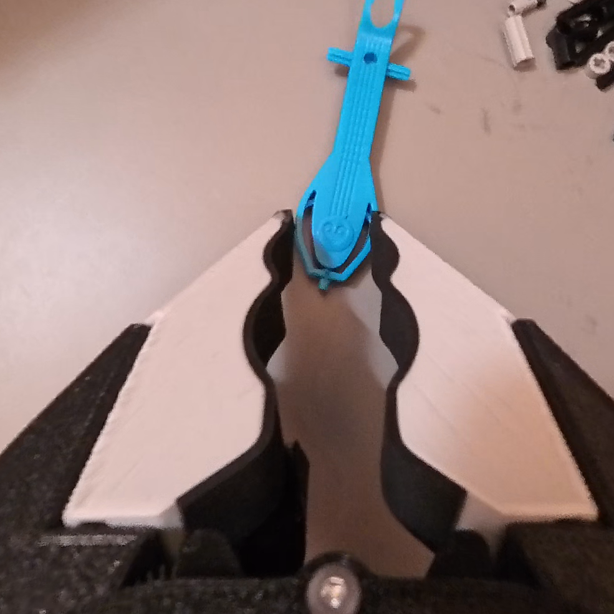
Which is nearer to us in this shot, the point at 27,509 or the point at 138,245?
the point at 27,509

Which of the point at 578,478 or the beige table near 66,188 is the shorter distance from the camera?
the point at 578,478

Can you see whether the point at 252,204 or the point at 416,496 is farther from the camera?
the point at 252,204

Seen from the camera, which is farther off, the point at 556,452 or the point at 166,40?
the point at 166,40

